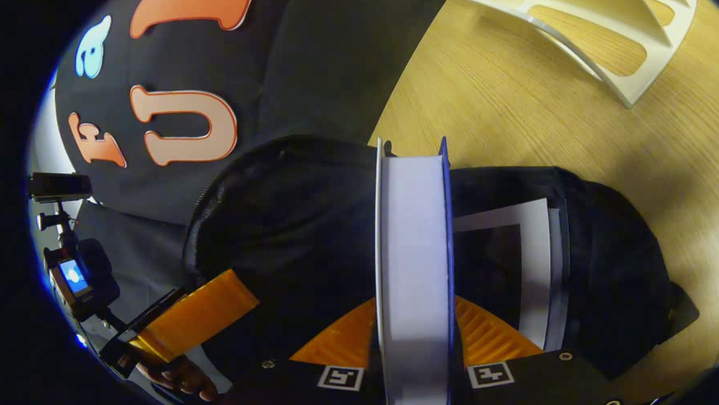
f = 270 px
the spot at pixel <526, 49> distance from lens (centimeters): 20
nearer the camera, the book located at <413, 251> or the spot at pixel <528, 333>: book located at <413, 251>
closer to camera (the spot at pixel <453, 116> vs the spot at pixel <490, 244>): spot at pixel <490, 244>
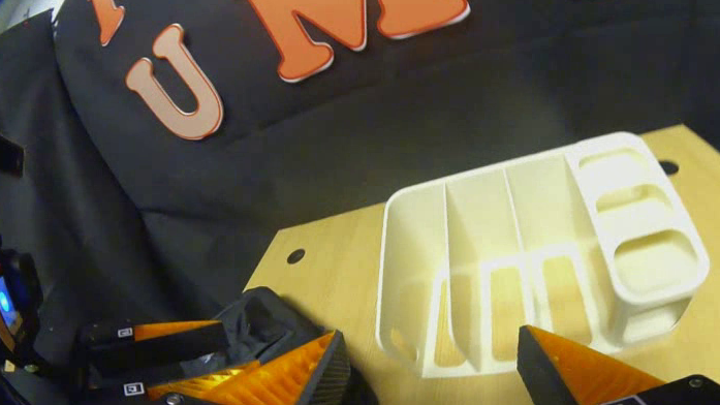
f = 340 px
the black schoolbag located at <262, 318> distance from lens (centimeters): 55
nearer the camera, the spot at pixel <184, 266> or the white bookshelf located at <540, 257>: white bookshelf located at <540, 257>
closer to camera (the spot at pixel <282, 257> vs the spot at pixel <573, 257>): spot at pixel <573, 257>
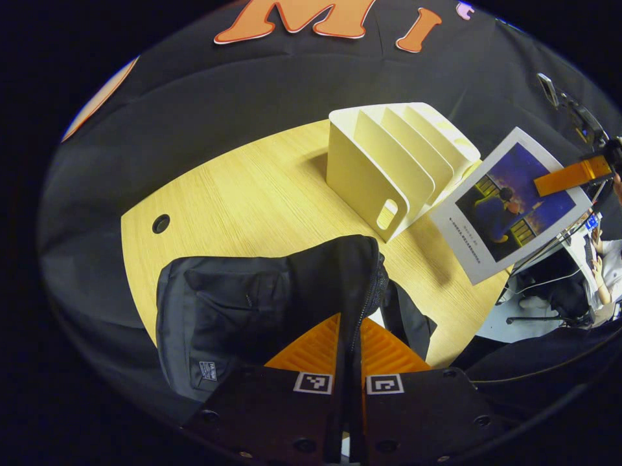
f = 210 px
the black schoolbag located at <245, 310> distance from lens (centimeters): 31
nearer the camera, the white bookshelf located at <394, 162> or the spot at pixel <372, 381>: spot at pixel <372, 381>
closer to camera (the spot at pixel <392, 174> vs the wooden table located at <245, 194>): spot at pixel <392, 174>
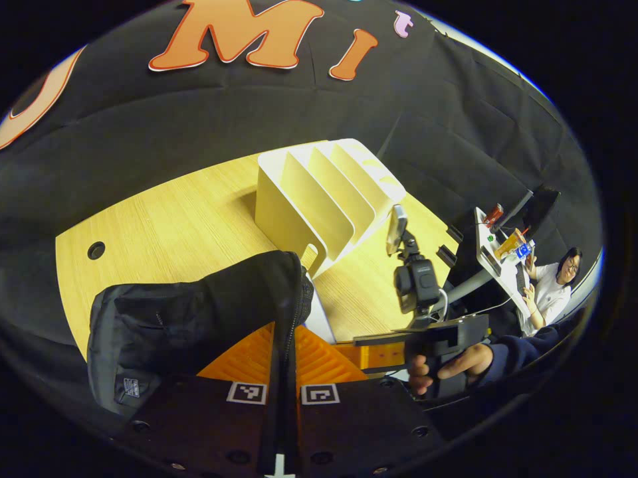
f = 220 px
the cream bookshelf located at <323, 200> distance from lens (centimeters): 43
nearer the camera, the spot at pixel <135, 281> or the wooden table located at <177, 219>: spot at pixel <135, 281>
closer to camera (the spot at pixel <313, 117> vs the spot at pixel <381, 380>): spot at pixel <381, 380>
